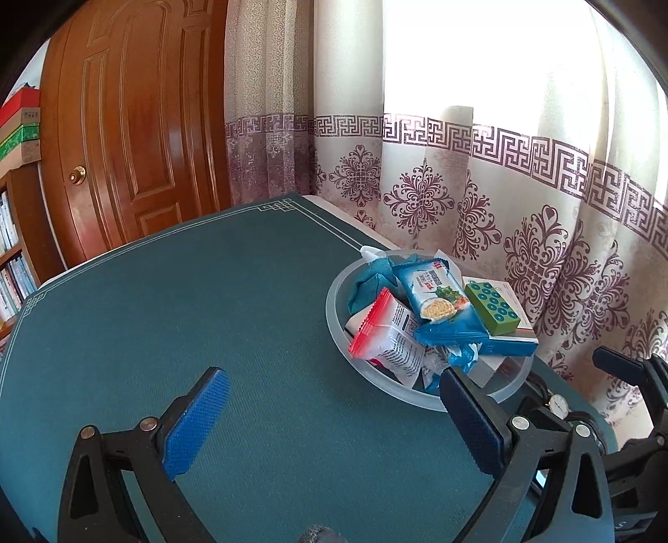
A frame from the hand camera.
1. Is the distance from the camera to the spot at pixel 441,377 smaller than the distance from the camera to the spot at pixel 281,138?
(A) Yes (B) No
A
2. I wonder if the spot at pixel 484,396 is further away from the camera than the spot at pixel 184,338.
(A) Yes (B) No
B
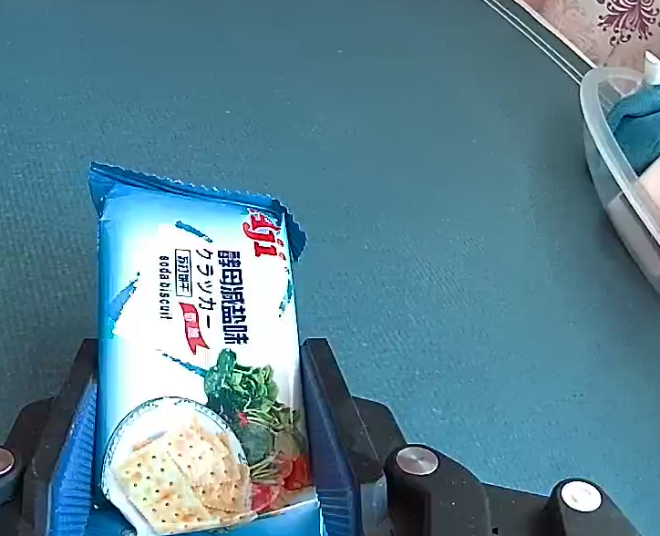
3. Is the distance from the camera to the spot at pixel 591,155 smaller than the distance from the camera to the spot at pixel 516,499?
(A) No (B) Yes
A
4. I wonder if the spot at pixel 49,420 is further away from the camera than the spot at pixel 562,157.
(A) No (B) Yes
A
